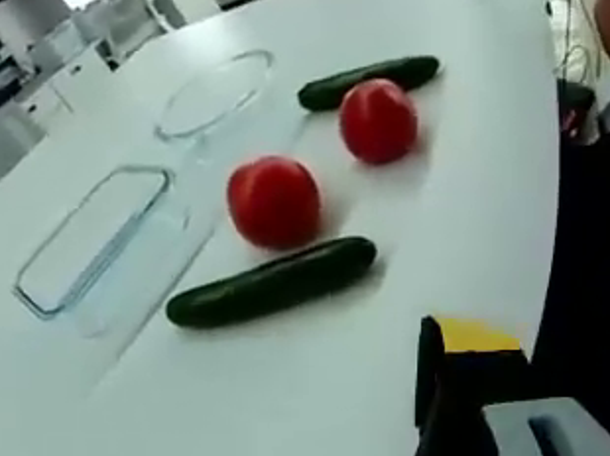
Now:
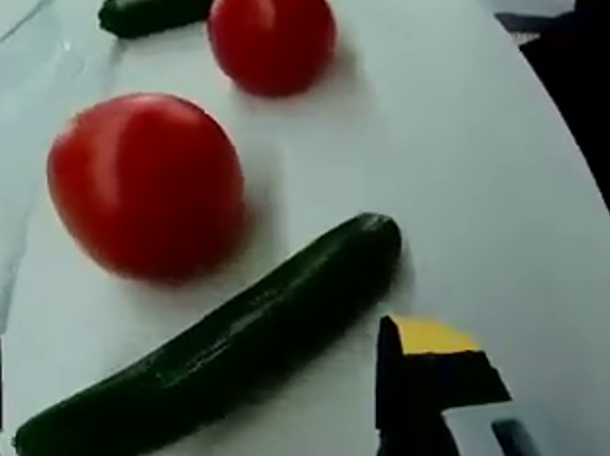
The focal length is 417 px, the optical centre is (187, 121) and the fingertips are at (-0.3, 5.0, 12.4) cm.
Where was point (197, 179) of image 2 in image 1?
[287, 202]
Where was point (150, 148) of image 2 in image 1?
[271, 186]
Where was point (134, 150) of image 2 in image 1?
[262, 184]
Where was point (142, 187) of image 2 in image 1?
[264, 205]
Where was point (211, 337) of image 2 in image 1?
[253, 275]
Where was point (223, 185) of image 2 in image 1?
[302, 207]
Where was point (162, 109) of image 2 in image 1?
[280, 167]
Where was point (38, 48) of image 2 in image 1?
[260, 112]
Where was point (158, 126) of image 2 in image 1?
[277, 176]
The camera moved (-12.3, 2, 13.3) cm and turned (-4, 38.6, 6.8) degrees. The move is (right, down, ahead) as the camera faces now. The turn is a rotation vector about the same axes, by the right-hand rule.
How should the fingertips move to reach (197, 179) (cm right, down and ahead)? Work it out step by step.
In image 1: (287, 202)
Lens distortion: small
Without the rotation = (287, 202) rotated by (4, -38.6, -6.8) degrees = (1, 180)
Parallax in x = 1 − 197 = -196 px
Pixels from centre = 1 − 187 = -186 px
Depth = (focal length × move right − pixels from centre × move ahead) ÷ parallax = (417 × (-12.3) − (-186) × 13.3) ÷ (-196) = (-5129.1 − (-2473.8)) ÷ (-196) = -2655.3 ÷ (-196) = 13.5 cm
Right of the camera = (x − centre x) × depth ÷ focal length = (197 − 187) × 13.5 ÷ 417 = 0.3 cm
Down from the camera = (y − centre y) × depth ÷ focal length = (179 − 121) × 13.5 ÷ 417 = 1.9 cm
From the fingertips = (right, down, depth) − fingertips = (0.3, 1.9, 13.5) − (-0.3, 5.0, 12.4) = (0.6, -3.1, 1.1) cm
Is that point where the fingertips would close? no
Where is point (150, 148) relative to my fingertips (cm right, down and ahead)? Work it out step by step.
In image 1: (271, 186)
Lens distortion: small
Without the rotation = (271, 186) rotated by (4, -38.6, -6.8) degrees = (-20, 167)
Parallax in x = -20 − 150 = -170 px
Pixels from centre = -20 − 187 = -207 px
Depth = (focal length × move right − pixels from centre × move ahead) ÷ parallax = (417 × (-12.3) − (-207) × 13.3) ÷ (-170) = (-5129.1 − (-2753.1)) ÷ (-170) = -2376 ÷ (-170) = 14.0 cm
Right of the camera = (x − centre x) × depth ÷ focal length = (150 − 187) × 14.0 ÷ 417 = -1.2 cm
Down from the camera = (y − centre y) × depth ÷ focal length = (148 − 121) × 14.0 ÷ 417 = 0.9 cm
From the fingertips = (right, down, depth) − fingertips = (-1.2, 0.9, 14.0) − (-0.3, 5.0, 12.4) = (-0.9, -4.1, 1.6) cm
Is that point where the fingertips would close? no
